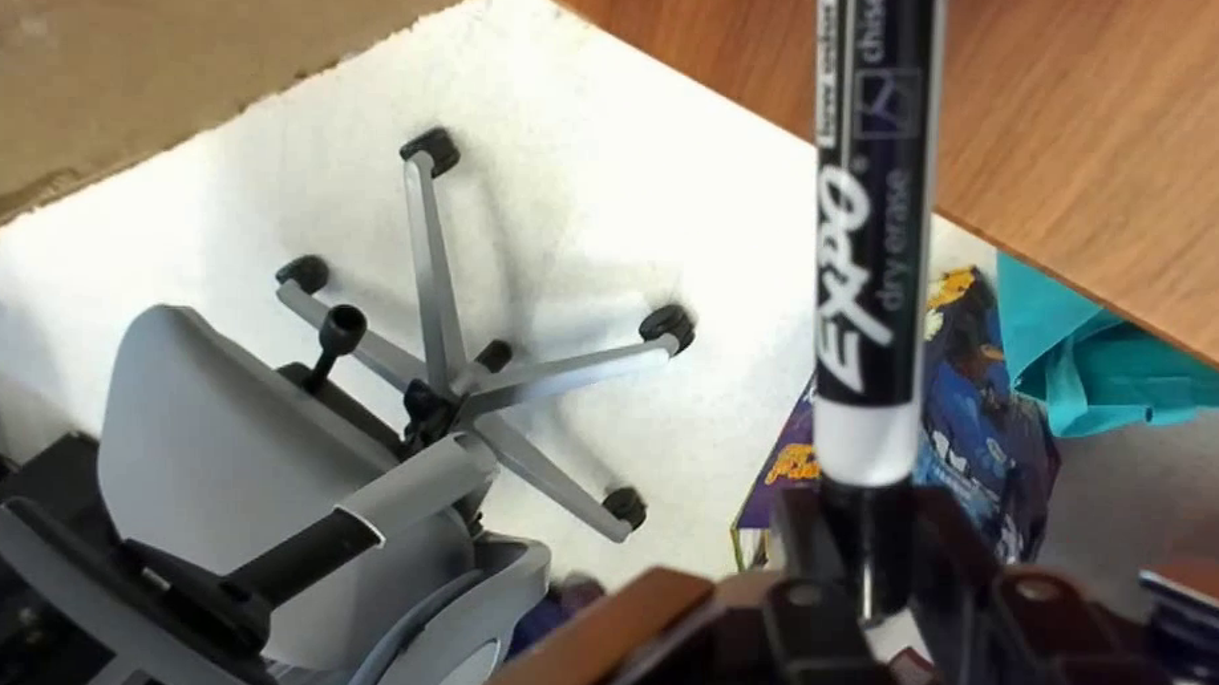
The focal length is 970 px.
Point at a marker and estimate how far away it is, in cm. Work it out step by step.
Location: (861, 145)
Endpoints: (816, 282), (925, 286)
Span in the image = √((925 - 816)² + (286 - 282)²) = 109 px
Physical span ≈ 1.6 cm
Depth = focal length · physical span / span in the image = 970 · 1.6 / 109 = 14.2 cm
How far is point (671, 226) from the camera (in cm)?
126.0
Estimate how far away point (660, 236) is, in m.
1.275
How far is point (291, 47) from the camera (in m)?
0.227
